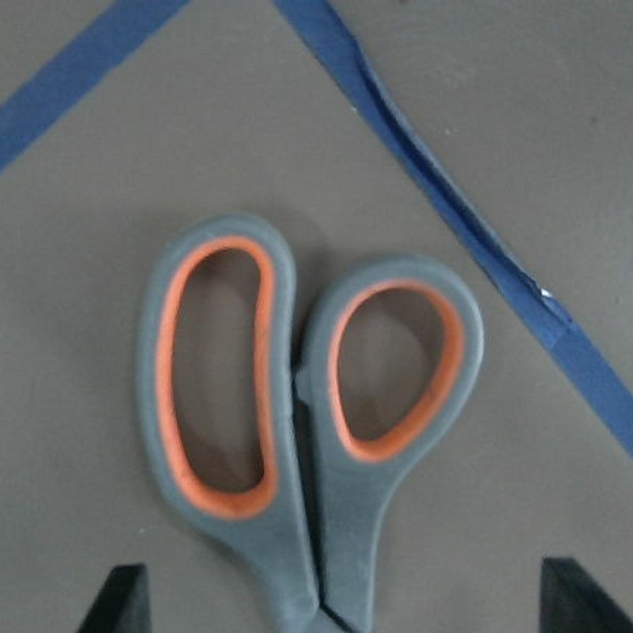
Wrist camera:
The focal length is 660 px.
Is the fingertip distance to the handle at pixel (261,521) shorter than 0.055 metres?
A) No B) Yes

B)

